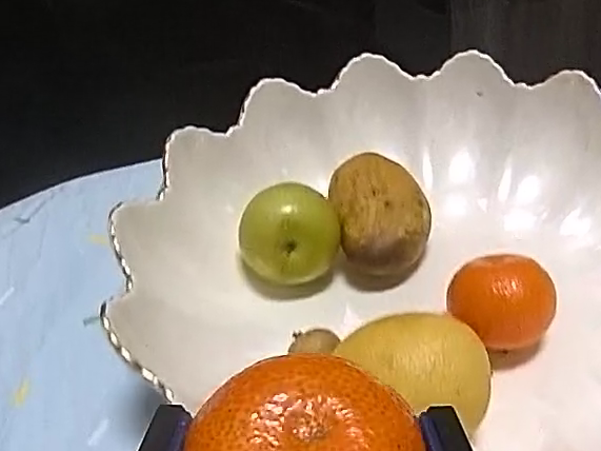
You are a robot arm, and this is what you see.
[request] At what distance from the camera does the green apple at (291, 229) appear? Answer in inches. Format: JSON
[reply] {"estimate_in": 11.6}
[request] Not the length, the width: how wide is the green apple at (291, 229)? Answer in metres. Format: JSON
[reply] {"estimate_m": 0.048}
